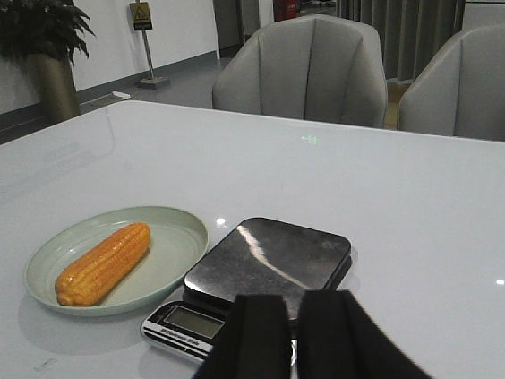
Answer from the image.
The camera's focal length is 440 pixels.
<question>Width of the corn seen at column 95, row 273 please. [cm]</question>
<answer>About 4.4 cm</answer>
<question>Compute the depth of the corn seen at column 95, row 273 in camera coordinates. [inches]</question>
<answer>About 17.5 in</answer>
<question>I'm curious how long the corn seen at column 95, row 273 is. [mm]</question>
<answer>About 130 mm</answer>
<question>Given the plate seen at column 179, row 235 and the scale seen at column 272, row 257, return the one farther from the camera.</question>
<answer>The plate</answer>
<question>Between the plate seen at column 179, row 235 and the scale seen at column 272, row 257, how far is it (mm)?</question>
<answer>About 158 mm</answer>
